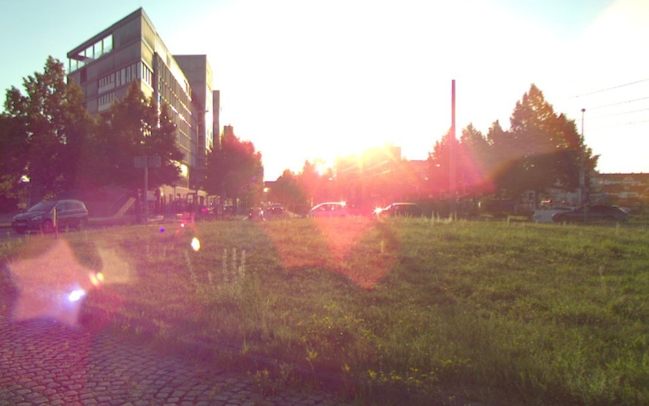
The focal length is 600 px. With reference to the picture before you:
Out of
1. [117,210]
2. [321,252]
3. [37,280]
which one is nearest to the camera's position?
[37,280]

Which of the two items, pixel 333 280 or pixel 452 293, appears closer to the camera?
pixel 452 293

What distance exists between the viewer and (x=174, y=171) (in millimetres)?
54467

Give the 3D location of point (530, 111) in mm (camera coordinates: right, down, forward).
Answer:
(22728, -10067, 72702)

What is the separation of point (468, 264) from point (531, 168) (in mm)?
65204

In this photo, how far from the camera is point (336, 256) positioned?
11.4 meters

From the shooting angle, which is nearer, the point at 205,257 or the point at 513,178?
the point at 205,257

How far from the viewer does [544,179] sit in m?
72.7

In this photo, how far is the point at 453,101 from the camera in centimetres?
3839

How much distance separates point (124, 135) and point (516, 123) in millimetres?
46063

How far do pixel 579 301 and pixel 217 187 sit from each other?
241ft

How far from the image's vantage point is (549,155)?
229ft

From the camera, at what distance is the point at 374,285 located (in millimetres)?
8186

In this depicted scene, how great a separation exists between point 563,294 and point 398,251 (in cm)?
536

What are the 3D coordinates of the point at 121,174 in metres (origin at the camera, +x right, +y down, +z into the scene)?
(-17.98, -2.40, 51.35)

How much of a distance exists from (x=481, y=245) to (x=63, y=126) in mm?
39994

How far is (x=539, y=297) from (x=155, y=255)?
7764mm

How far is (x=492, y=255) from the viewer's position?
12.6 m

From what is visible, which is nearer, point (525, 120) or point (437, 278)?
point (437, 278)

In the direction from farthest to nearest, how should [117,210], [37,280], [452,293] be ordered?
1. [117,210]
2. [37,280]
3. [452,293]

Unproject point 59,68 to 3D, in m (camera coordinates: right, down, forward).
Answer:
(-21.82, -10.81, 46.71)

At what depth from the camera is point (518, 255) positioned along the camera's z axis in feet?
39.8

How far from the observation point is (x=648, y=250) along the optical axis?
1259 centimetres
